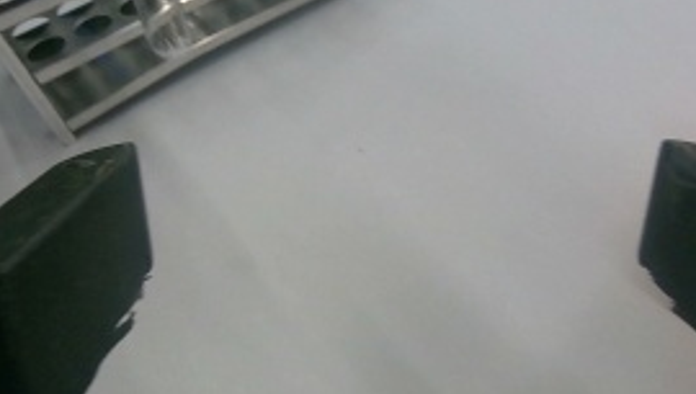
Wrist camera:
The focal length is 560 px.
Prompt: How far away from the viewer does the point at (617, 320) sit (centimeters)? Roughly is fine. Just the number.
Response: 19

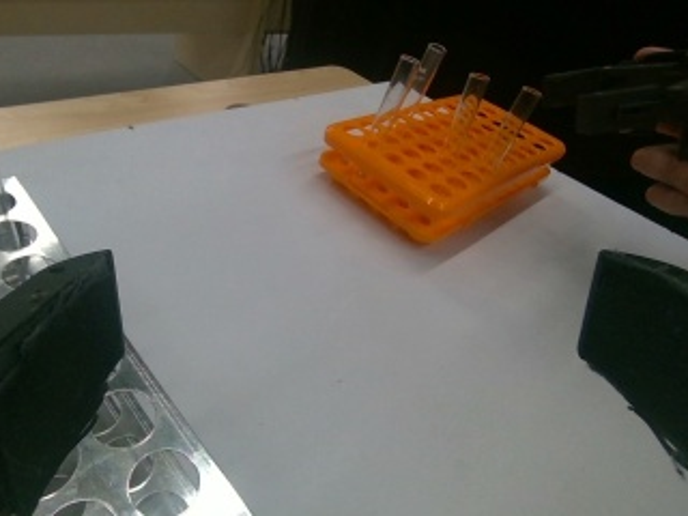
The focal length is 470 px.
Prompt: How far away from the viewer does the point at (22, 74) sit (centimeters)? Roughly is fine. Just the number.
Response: 165

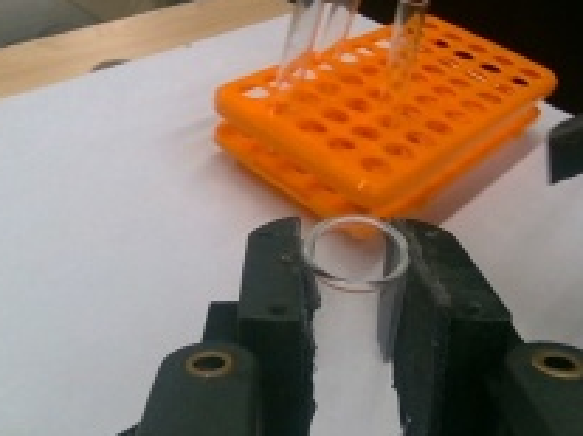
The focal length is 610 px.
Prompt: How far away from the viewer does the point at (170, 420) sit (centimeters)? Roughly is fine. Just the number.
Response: 6

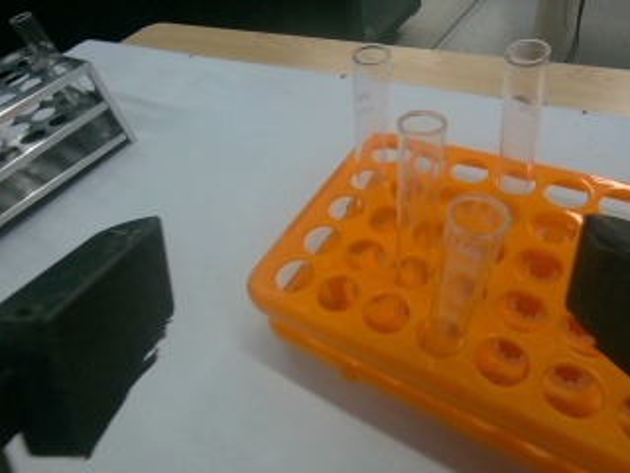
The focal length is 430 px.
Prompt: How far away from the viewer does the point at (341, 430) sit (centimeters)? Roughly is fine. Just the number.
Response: 18

